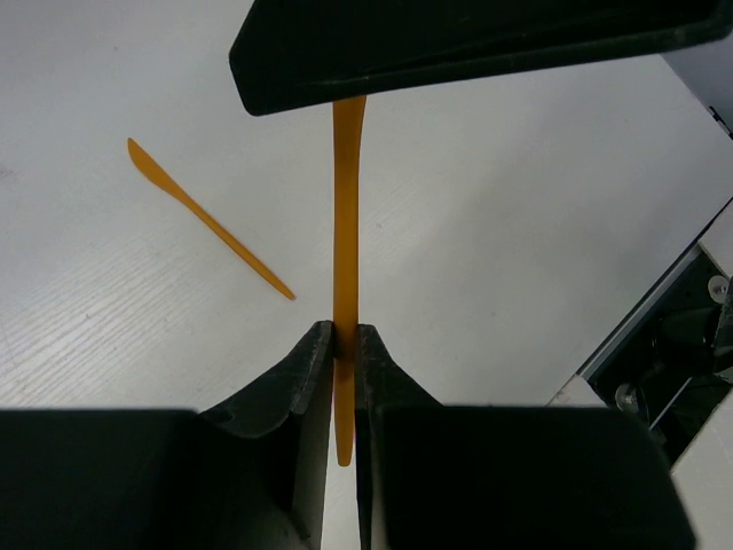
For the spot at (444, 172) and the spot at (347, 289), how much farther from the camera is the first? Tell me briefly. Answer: Close to 28.4 cm.
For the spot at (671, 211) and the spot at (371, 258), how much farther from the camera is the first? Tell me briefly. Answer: Close to 7.9 cm.
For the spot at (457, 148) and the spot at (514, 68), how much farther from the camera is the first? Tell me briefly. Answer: Close to 35.3 cm.
